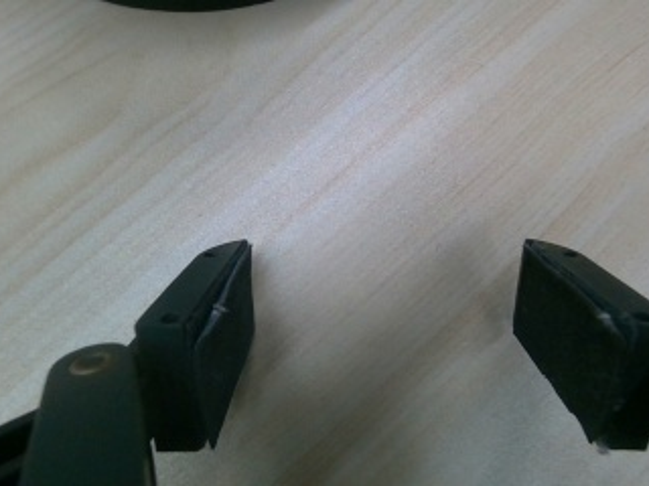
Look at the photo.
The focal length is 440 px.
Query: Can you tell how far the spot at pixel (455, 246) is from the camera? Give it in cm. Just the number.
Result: 11.3
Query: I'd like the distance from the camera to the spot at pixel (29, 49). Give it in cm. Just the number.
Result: 11.7
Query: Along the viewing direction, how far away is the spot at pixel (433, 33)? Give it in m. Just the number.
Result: 0.122
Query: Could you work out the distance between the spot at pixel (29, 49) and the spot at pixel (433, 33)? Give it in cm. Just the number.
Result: 10.7
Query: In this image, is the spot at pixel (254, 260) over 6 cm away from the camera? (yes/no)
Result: yes
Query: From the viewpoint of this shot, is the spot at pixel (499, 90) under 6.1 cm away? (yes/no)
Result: no
